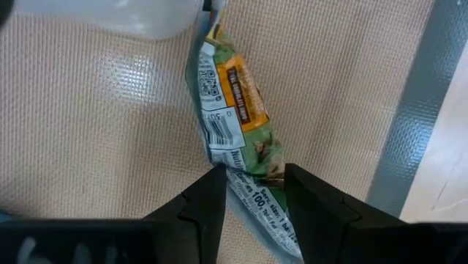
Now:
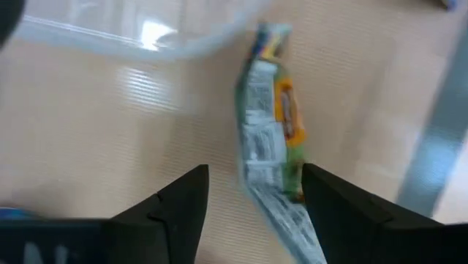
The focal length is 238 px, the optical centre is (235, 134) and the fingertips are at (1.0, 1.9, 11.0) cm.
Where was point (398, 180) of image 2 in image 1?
[374, 159]
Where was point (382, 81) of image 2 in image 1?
[354, 56]
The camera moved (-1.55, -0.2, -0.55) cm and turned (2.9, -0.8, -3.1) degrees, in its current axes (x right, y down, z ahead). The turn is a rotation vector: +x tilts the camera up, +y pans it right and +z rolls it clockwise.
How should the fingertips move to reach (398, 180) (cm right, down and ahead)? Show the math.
Match in image 1: (374, 159)
Lens distortion: small
Corrected for the turn = (374, 159) rotated by (-2.9, 0.8, 3.1) degrees = (378, 179)
Parallax in x = 378 - 398 = -20 px
Pixels from centre = 378 - 235 = 143 px
Depth = (focal length * move right - pixels from centre * move ahead) / parallax = (238 * (-1.55) - 143 * (-0.55)) / (-20) = (-368.9 - (-78.65)) / (-20) = -290.25 / (-20) = 14.5 cm
Right of the camera = (x - centre x) * depth / focal length = (398 - 235) * 14.5 / 238 = 9.9 cm
Down from the camera = (y - centre y) * depth / focal length = (180 - 134) * 14.5 / 238 = 2.8 cm
Offset = (right, down, depth) - fingertips = (9.9, 2.8, 14.5) - (1.0, 1.9, 11.0) = (8.9, 0.9, 3.5) cm
Would the fingertips close on that exact spot? no
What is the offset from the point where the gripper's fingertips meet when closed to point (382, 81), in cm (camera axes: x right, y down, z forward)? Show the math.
Match in image 1: (354, 56)
Lens distortion: small
Corrected for the turn = (354, 56) rotated by (-2.9, 0.8, 3.1) degrees = (360, 75)
Parallax in x = 360 - 382 = -22 px
Pixels from centre = 360 - 235 = 125 px
Depth = (focal length * move right - pixels from centre * move ahead) / parallax = (238 * (-1.55) - 125 * (-0.55)) / (-22) = (-368.9 - (-68.75)) / (-22) = -300.15 / (-22) = 13.6 cm
Right of the camera = (x - centre x) * depth / focal length = (382 - 235) * 13.6 / 238 = 8.4 cm
Down from the camera = (y - centre y) * depth / focal length = (81 - 134) * 13.6 / 238 = -3.0 cm
Offset = (right, down, depth) - fingertips = (8.4, -3.0, 13.6) - (1.0, 1.9, 11.0) = (7.4, -4.9, 2.6) cm
Would the fingertips close on that exact spot? no
